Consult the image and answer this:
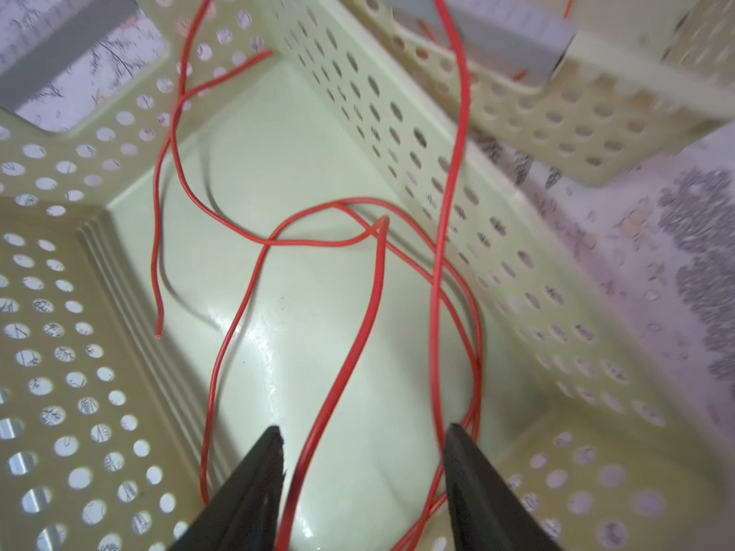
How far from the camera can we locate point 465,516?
3.12 inches

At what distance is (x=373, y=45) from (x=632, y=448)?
6.70 inches

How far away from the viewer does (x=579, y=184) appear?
0.182 metres

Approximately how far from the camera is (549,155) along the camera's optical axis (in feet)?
0.566

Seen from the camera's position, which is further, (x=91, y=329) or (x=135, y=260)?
(x=135, y=260)

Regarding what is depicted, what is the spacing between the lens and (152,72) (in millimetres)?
166

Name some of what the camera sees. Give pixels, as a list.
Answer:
- orange cable [324,244]

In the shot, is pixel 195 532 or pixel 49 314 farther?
pixel 49 314

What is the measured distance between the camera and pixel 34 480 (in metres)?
0.122

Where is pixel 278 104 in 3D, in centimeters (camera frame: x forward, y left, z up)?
(20.5, 6.0, 10.8)

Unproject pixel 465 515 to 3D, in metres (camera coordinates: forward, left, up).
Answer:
(0.079, -0.025, -0.057)

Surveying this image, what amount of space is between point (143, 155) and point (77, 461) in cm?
16.4

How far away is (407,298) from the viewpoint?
181 millimetres

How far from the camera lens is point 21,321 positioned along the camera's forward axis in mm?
151

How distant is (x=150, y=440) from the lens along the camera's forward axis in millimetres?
170

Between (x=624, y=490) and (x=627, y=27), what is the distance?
9.37 inches

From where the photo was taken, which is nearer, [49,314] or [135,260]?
[49,314]

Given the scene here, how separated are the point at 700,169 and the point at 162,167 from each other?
332mm
